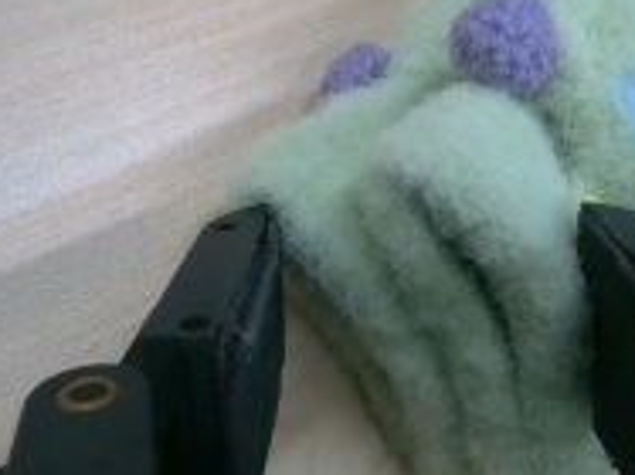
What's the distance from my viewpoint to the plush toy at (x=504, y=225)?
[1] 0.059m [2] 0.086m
2
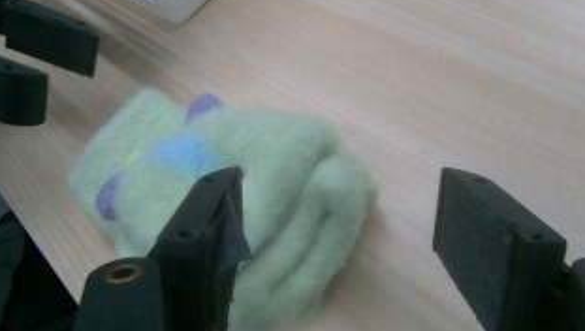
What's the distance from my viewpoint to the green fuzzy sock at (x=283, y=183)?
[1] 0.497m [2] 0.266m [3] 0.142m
3
